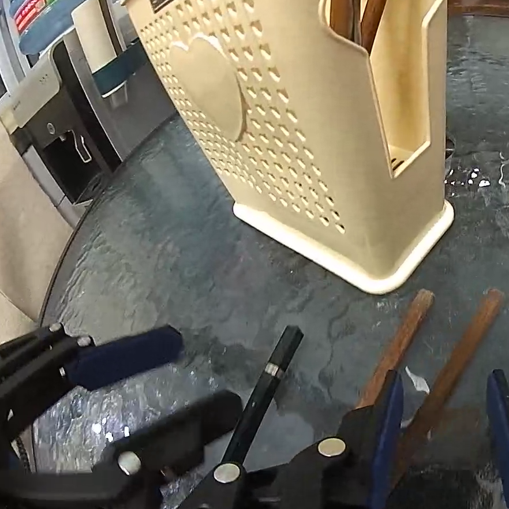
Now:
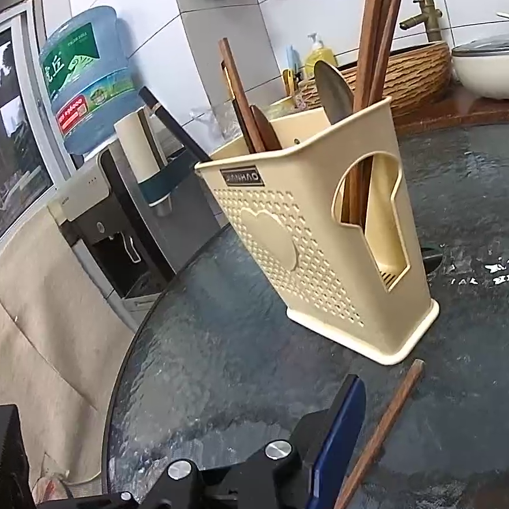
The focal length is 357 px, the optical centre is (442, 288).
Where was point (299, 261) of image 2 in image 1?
[247, 122]
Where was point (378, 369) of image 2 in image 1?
[360, 299]
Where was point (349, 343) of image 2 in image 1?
[319, 256]
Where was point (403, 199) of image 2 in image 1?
[439, 32]
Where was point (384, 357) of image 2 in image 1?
[369, 281]
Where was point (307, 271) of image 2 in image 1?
[259, 139]
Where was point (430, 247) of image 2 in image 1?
hidden
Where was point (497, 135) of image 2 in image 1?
out of view
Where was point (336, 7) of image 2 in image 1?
out of view
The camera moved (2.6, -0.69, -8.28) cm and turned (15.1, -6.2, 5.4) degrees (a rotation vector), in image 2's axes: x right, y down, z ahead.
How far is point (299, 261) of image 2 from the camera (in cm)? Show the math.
Match in image 1: (247, 122)
Lens distortion: too large to triangulate
Depth ≈ 20.3 cm
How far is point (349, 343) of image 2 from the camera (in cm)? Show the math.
Match in image 1: (319, 256)
Lens distortion: too large to triangulate
Depth ≈ 25.1 cm
